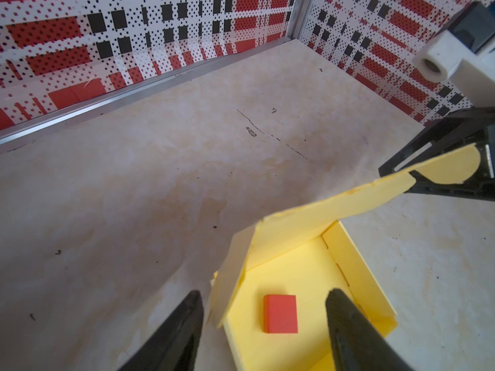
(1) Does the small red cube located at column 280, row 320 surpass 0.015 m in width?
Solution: Yes.
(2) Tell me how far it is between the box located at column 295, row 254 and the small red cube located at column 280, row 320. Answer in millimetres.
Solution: 71
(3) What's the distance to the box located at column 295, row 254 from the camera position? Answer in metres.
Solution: 0.252
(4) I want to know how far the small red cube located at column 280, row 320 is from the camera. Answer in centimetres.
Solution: 19.9
